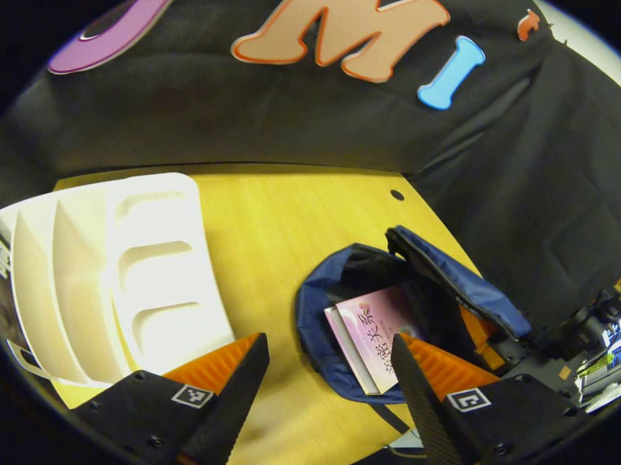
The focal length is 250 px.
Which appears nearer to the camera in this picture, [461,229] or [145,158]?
[145,158]

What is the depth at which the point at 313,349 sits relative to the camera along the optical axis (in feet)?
1.000

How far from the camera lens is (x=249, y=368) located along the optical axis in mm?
112

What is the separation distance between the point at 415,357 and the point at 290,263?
1.119 ft

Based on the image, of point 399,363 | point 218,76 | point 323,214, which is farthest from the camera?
point 323,214

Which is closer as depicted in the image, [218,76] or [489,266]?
[218,76]

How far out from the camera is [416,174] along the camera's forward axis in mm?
882

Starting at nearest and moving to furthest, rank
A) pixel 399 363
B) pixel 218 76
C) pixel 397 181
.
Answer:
pixel 399 363, pixel 218 76, pixel 397 181

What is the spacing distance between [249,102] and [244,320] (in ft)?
1.322

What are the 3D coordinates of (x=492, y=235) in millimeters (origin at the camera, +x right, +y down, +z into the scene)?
(837, 14, 897)

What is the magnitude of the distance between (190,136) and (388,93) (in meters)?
0.401

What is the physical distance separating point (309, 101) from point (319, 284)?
378 millimetres

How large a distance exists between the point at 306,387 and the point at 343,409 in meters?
0.073

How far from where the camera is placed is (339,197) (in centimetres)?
62.5

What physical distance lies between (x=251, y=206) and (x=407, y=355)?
0.456m

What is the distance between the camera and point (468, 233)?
37.54 inches

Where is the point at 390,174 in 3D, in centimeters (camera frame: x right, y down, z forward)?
(29.2, -24.6, 84.0)

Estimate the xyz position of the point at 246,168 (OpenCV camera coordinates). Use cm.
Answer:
(-15.7, -17.6, 56.1)

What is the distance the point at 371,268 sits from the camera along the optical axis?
405mm

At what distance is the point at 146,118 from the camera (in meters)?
0.285

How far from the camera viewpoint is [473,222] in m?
0.907

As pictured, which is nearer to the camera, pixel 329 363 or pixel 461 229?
pixel 329 363

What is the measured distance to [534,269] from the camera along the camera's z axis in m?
0.767
